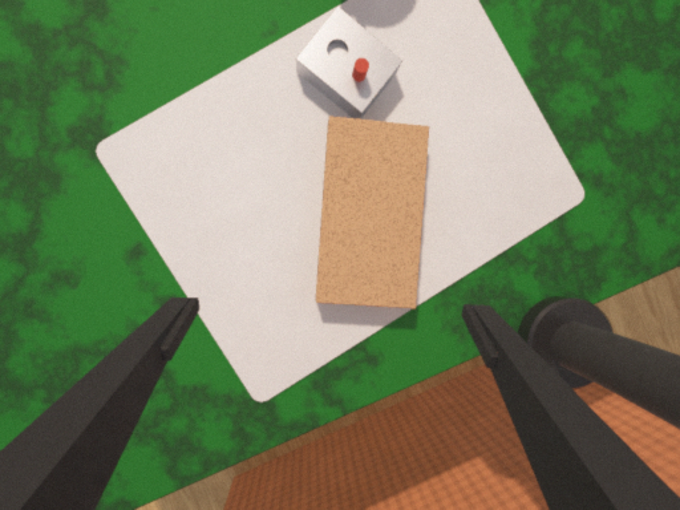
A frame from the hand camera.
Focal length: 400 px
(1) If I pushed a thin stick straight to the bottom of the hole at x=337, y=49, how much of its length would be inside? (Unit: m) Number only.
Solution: 0.007
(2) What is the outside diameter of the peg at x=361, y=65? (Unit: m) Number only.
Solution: 0.013
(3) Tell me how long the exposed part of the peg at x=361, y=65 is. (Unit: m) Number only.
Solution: 0.019
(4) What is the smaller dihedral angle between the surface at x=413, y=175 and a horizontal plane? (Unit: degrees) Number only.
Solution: 0
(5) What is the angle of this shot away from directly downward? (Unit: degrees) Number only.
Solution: 5
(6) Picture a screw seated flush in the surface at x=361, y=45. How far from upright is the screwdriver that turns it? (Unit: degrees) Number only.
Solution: 0
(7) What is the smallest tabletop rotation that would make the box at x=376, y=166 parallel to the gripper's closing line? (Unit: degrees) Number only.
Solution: 88
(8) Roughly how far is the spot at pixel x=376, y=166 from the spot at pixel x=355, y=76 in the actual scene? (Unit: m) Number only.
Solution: 0.079
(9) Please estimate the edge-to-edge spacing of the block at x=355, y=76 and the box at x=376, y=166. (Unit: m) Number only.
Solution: 0.005
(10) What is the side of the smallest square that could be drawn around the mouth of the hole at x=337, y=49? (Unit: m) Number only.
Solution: 0.019
